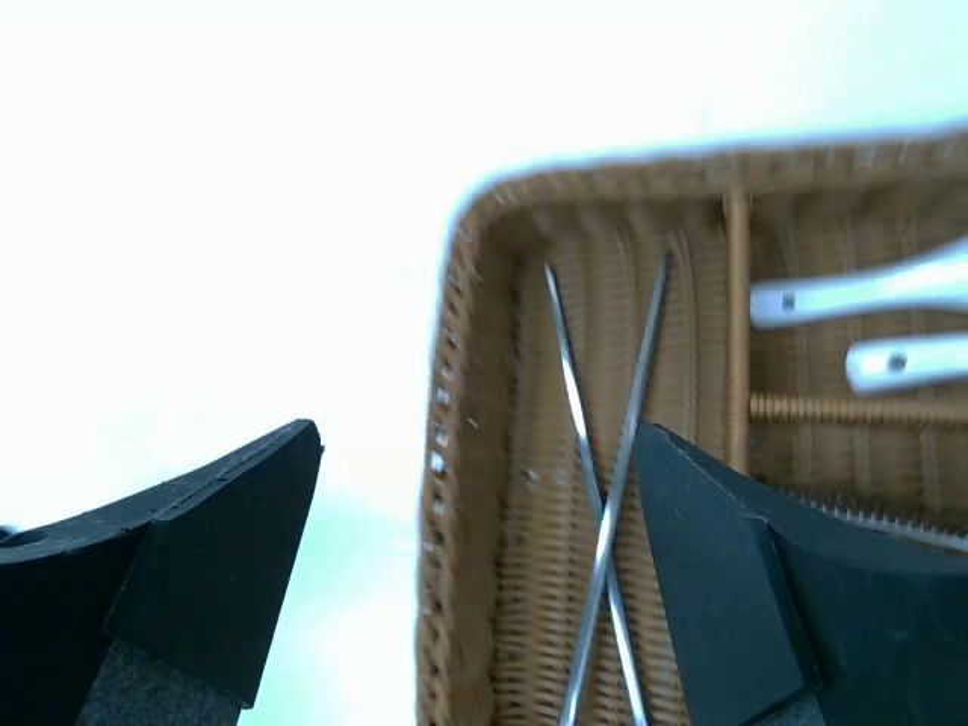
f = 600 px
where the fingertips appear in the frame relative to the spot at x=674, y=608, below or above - Above.
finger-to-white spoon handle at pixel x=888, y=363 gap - 0.20 m.
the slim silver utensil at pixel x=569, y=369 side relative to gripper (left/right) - Right.
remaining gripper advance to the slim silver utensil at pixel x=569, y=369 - 0.11 m.
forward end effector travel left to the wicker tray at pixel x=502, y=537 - 0.04 m.
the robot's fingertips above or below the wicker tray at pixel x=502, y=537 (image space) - Above.
